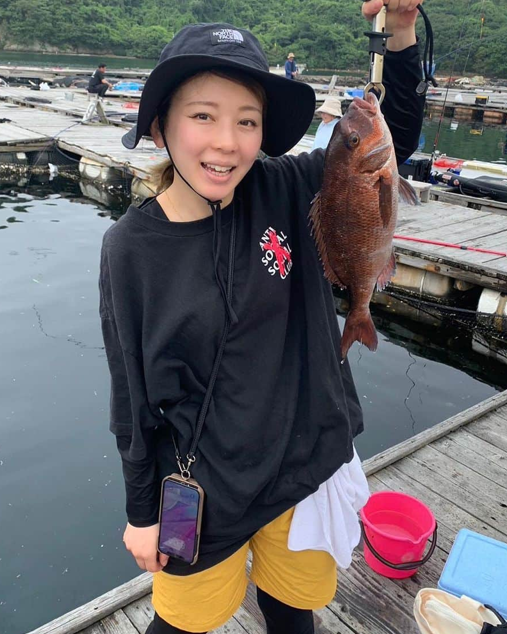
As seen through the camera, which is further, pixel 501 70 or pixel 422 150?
pixel 501 70

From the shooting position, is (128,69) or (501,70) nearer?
(128,69)

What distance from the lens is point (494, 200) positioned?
11.1m

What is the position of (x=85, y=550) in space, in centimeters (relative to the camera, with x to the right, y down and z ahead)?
(-125, 173, 415)

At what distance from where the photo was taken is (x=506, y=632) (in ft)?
5.48

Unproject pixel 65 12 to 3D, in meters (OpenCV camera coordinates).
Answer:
(-26.00, -42.11, 74.11)

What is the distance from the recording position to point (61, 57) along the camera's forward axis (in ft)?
223

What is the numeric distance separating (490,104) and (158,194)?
38341mm

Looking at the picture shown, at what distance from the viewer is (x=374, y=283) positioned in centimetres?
177

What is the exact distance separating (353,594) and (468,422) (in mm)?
1871

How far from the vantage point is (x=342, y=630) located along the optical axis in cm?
251

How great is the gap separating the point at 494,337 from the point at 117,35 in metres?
81.6

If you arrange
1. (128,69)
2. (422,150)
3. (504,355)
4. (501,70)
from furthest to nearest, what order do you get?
(501,70), (128,69), (422,150), (504,355)

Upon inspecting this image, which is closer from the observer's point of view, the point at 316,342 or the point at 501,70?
the point at 316,342

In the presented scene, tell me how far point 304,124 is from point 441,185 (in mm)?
11328

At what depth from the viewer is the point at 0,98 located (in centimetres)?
2258

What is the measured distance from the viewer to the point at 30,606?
3710mm

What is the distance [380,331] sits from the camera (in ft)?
25.5

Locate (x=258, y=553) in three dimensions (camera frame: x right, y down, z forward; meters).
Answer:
(0.02, 0.74, 1.75)

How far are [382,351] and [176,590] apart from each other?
19.5 ft

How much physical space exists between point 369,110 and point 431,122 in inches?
1413

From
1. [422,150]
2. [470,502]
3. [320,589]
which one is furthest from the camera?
[422,150]

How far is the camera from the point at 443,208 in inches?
392
